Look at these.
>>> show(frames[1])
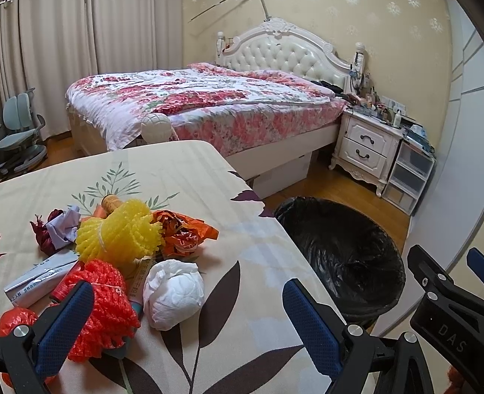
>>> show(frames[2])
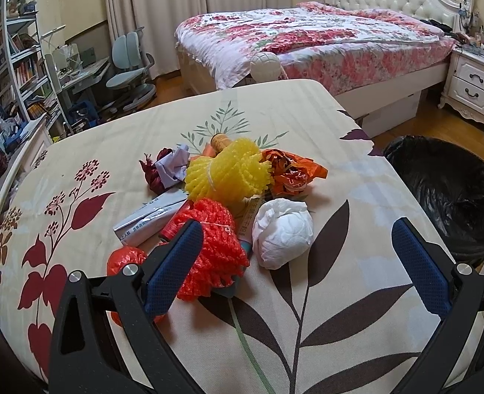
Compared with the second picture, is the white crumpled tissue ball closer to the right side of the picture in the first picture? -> no
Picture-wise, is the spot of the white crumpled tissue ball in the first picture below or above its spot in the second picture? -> below
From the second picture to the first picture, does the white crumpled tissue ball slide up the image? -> no
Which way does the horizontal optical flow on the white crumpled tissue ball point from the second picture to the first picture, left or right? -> left
